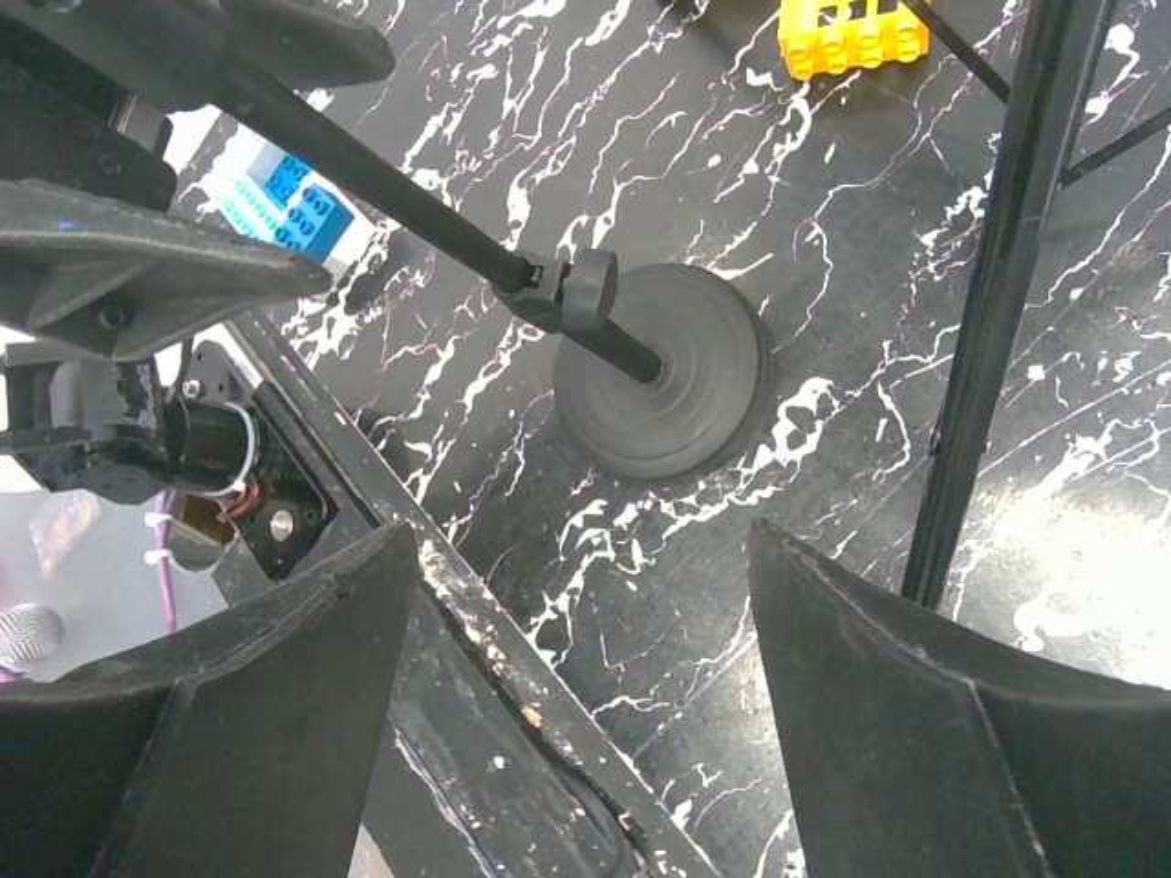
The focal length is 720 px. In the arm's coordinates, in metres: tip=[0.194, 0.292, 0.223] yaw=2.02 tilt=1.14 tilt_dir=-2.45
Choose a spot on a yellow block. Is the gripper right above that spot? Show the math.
Yellow block: at (851, 33)
Spot straight below the gripper: (789, 575)
Offset right in the picture: about 0.049 m
Offset up in the picture: about 0.245 m
Picture right, in the arm's axes = (cos(yaw), sin(yaw)) = (cos(2.02), sin(2.02)) = (-0.434, 0.901)
Picture up, in the arm's axes = (-sin(yaw), cos(yaw)) = (-0.901, -0.434)
Move = offset right * picture right + offset up * picture up = 0.049 * (-0.434, 0.901) + 0.245 * (-0.901, -0.434) = (-0.242, -0.062) m
Target = tip + move = (0.194, 0.292) + (-0.242, -0.062) = (-0.048, 0.230) m
Length of the move = sqrt((-0.242)^2 + (-0.062)^2) = 0.250 m
Lined up (within 0.02 m)? 0.250 >= 0.02, so no
